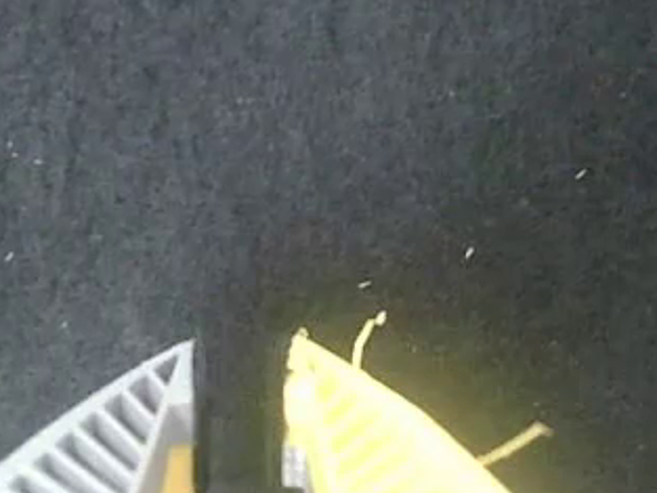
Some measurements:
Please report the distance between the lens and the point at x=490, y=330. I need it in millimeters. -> 142 millimeters
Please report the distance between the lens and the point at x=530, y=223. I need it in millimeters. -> 142 millimeters
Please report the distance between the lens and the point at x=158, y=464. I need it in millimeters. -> 108 millimeters
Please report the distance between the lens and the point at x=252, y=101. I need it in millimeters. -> 137 millimeters
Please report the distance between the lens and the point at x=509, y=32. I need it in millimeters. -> 140 millimeters
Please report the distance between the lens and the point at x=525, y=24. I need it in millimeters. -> 141 millimeters
